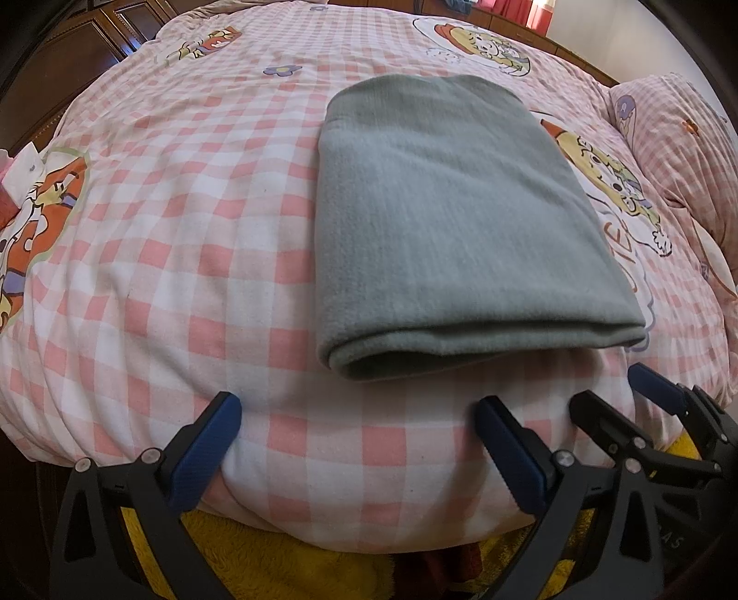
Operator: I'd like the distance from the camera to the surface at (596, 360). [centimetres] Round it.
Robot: 11
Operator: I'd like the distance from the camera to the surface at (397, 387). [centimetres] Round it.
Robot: 10
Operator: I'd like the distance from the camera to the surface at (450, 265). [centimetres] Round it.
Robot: 8
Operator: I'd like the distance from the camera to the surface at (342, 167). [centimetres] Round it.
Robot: 11
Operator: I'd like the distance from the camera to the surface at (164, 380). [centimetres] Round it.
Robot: 9
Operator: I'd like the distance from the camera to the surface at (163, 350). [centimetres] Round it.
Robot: 9
